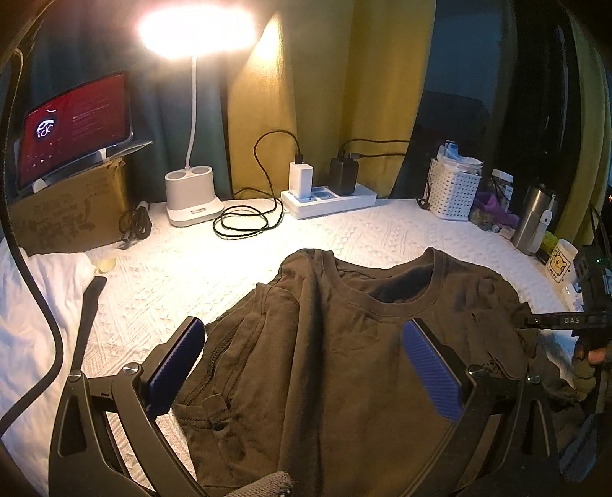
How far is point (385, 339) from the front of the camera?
211 mm

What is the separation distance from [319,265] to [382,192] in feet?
1.014

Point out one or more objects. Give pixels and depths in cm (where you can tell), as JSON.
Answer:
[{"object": "cardboard box", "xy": [73, 213]}, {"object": "white basket", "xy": [454, 192], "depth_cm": 41.0}, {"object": "steel flask", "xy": [534, 220]}, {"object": "coiled cable", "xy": [245, 223]}, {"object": "white textured cloth", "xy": [214, 283], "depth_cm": 26.2}, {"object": "dark brown t-shirt", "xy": [343, 363], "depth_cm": 19.2}]

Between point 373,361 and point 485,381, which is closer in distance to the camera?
point 485,381

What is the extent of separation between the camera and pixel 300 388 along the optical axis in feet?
0.486

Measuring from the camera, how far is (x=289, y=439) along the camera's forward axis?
11.7 centimetres

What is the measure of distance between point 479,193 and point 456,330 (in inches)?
16.38

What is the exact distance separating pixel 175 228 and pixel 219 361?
0.858 feet

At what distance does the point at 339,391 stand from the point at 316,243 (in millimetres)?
218

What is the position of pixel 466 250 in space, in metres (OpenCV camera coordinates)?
(0.295, -0.006, 0.358)

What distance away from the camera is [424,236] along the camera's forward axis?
386 millimetres

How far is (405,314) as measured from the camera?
0.238 m

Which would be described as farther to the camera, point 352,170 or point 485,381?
point 352,170

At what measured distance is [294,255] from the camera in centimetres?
27.5

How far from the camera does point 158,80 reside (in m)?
0.252

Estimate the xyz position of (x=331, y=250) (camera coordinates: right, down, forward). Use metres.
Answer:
(0.038, -0.005, 0.337)

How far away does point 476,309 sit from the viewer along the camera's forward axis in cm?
23.7

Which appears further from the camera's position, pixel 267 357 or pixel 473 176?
pixel 473 176
